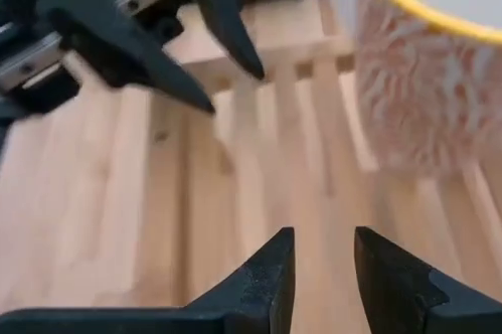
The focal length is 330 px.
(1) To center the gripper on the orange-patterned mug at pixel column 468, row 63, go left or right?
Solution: right
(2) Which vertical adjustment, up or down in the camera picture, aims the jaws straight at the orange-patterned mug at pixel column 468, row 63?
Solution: up
